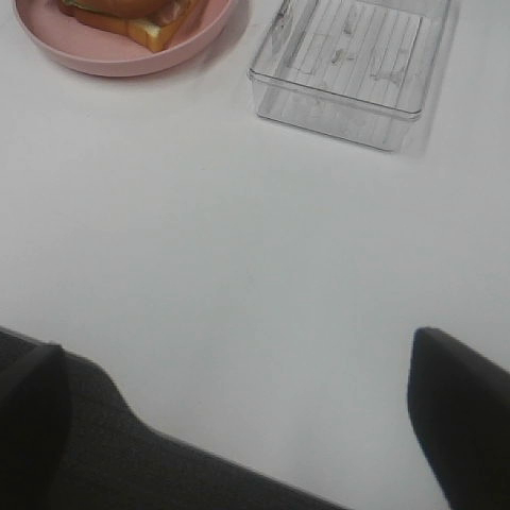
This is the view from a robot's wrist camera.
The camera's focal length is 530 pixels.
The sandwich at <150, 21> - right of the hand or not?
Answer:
no
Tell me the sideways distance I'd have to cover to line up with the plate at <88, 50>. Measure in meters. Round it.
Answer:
0.12 meters left
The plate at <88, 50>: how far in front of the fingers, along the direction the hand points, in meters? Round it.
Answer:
0.41 meters
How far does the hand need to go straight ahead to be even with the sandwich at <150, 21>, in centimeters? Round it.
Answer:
40 centimeters
